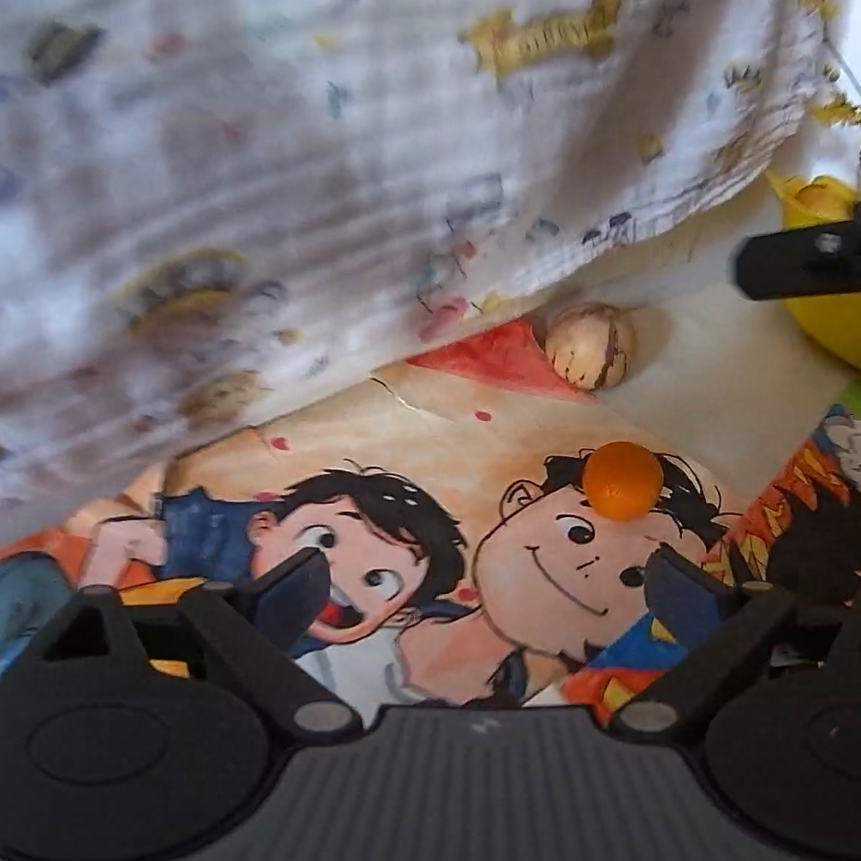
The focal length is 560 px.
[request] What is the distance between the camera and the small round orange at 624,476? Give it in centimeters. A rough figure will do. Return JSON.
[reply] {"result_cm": 22}
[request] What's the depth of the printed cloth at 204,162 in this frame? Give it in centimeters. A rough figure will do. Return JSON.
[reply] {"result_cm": 11}
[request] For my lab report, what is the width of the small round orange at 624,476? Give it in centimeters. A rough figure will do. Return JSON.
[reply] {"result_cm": 3}
